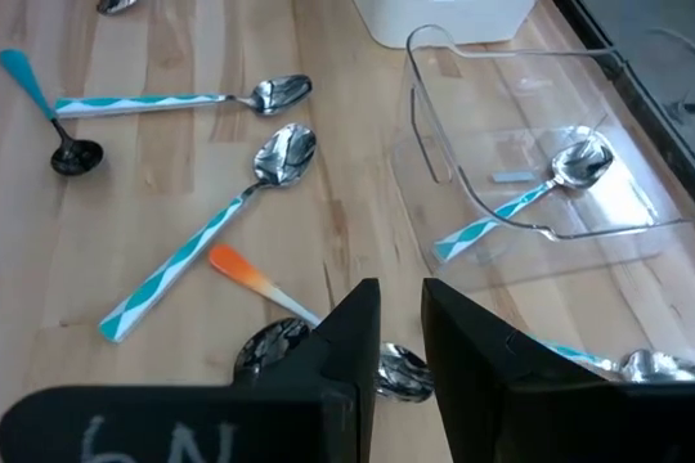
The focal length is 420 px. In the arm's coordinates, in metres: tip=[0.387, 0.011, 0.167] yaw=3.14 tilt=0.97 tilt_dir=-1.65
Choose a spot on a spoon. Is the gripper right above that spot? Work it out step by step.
Spoon: at (285, 154)
Where the gripper would land: (355, 420)
Gap right in the image ≈ -0.060 m
Gap up in the image ≈ 0.180 m
Image right, in the arm's axes = (cos(yaw), sin(yaw)) = (cos(3.14), sin(3.14)) = (-1.000, 0.002)
Image up, in the arm's axes = (-sin(yaw), cos(yaw)) = (-0.002, -1.000)
Move = gap right × image right + gap up × image up = -0.060 × (-1.000, 0.002) + 0.180 × (-0.002, -1.000) = (0.060, -0.180) m
New position = tip + move = (0.387, 0.011) + (0.060, -0.180) = (0.447, -0.169) m
Distance to move = √(0.060² + (-0.180)²) = 0.190 m
Lined up (within 0.02 m)? 0.190 ≥ 0.02, so no
